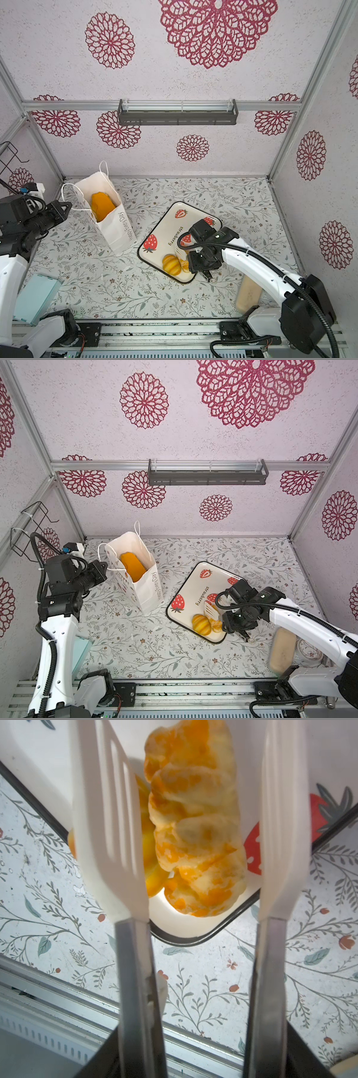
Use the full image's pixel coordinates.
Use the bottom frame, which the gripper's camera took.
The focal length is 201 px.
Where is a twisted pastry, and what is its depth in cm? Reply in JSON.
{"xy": [197, 822], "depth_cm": 11.6}
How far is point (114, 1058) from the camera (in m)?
0.060
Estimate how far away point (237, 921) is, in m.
0.181
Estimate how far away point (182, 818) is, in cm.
12.0
